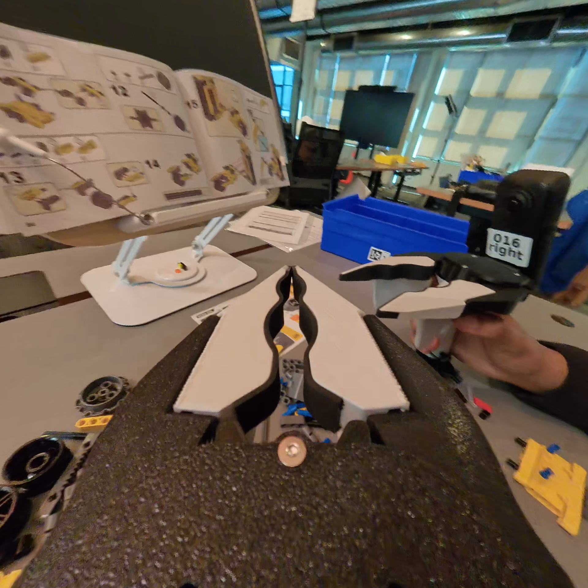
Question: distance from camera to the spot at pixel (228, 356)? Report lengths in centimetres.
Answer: 7.9

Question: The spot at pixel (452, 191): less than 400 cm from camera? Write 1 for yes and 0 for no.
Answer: 1

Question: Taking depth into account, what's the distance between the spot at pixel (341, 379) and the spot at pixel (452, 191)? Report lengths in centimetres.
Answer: 195.7

